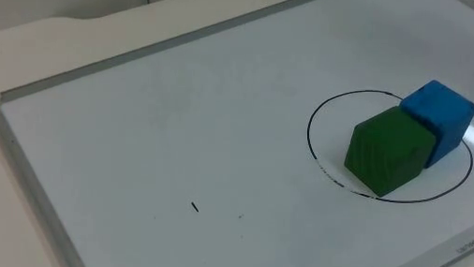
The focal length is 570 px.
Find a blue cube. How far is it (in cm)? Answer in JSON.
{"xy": [436, 106], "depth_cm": 51.1}
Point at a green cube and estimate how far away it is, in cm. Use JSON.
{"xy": [391, 147], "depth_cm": 48.0}
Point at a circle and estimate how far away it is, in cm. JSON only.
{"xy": [333, 167], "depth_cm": 53.6}
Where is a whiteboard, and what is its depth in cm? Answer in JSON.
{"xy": [214, 251], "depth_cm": 47.2}
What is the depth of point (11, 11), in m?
0.688
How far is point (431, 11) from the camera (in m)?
0.712
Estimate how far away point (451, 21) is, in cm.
69.9
